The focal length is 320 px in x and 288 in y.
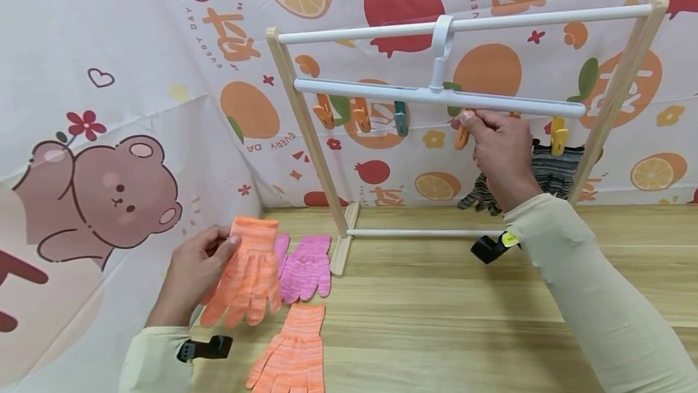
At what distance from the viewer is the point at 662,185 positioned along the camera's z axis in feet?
1.99

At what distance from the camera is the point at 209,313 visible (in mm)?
498

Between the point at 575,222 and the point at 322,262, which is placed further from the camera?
the point at 322,262

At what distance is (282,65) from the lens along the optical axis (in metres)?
0.41

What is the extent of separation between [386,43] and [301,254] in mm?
467

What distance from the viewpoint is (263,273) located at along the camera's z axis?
51.5cm

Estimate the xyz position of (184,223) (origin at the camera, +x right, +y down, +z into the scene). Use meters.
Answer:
(-0.294, 0.054, 0.624)

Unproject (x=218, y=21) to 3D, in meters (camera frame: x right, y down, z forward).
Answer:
(-0.201, -0.301, 0.514)

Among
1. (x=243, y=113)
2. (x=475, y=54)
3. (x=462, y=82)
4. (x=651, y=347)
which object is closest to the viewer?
(x=651, y=347)

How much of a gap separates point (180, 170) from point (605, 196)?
84.9 centimetres

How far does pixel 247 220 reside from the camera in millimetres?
493

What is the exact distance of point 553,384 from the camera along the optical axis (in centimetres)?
42.5

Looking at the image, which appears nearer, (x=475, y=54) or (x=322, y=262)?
(x=475, y=54)

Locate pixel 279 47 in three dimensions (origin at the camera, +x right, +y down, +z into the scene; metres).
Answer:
(-0.085, -0.203, 0.400)

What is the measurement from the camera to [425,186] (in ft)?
2.29

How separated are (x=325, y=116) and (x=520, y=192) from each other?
0.28 meters

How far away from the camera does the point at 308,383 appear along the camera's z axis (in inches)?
18.97

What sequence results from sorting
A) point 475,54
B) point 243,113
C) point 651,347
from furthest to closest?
point 243,113 > point 475,54 > point 651,347

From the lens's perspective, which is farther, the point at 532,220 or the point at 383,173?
the point at 383,173

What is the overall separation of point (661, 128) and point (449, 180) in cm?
39.7

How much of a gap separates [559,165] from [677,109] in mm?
312

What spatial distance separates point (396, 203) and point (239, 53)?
0.46 meters

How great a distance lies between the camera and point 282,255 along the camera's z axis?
0.69 m
